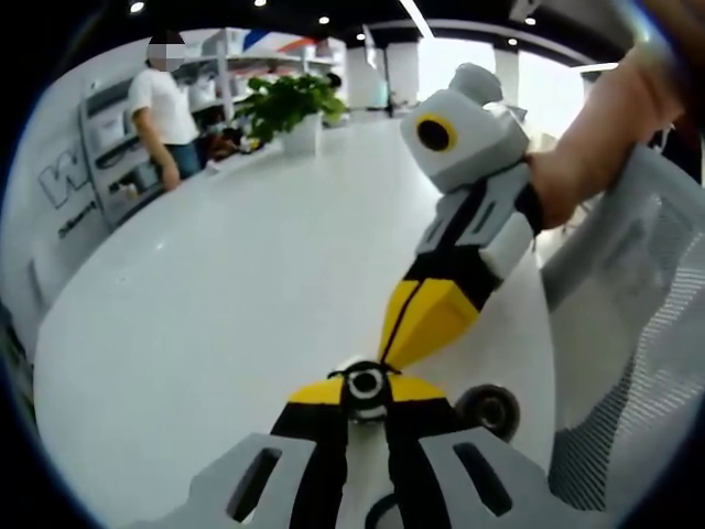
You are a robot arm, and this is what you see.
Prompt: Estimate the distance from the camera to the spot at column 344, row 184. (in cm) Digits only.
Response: 40.9

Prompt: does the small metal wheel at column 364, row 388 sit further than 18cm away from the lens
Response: Nope.

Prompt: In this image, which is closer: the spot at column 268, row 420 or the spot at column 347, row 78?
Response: spot at column 268, row 420

